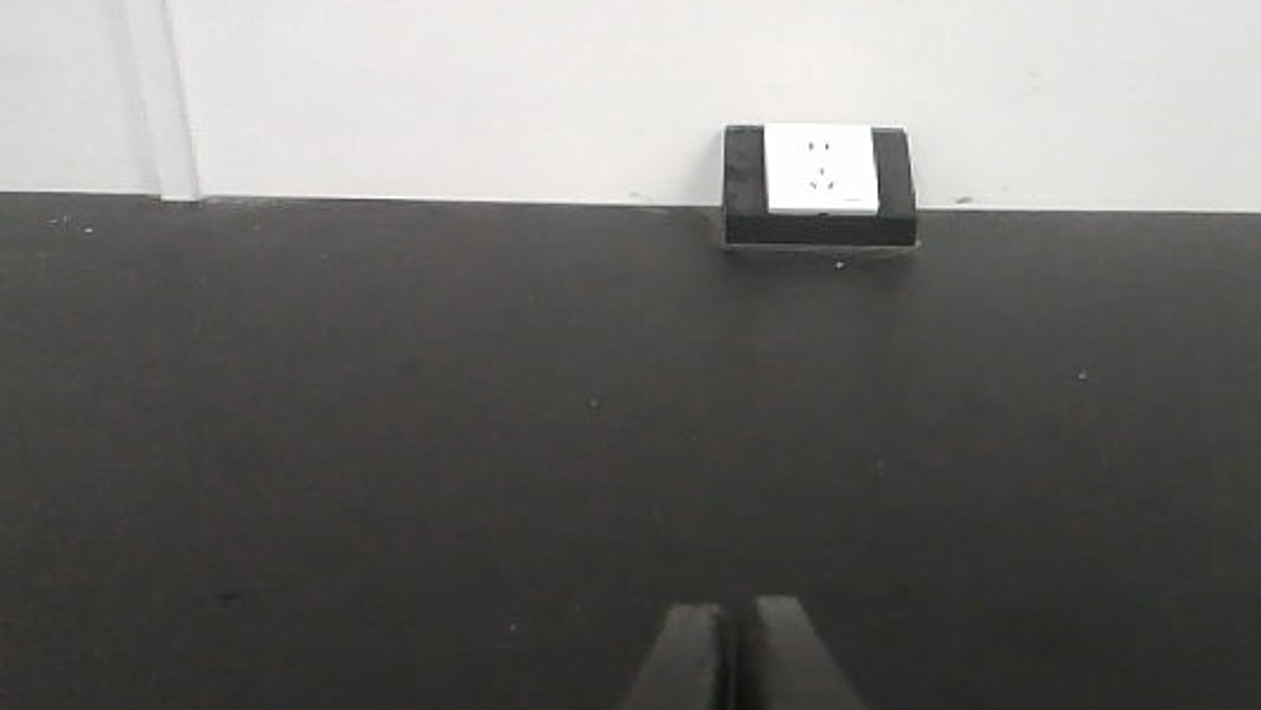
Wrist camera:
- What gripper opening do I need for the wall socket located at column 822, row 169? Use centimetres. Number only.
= 8.5
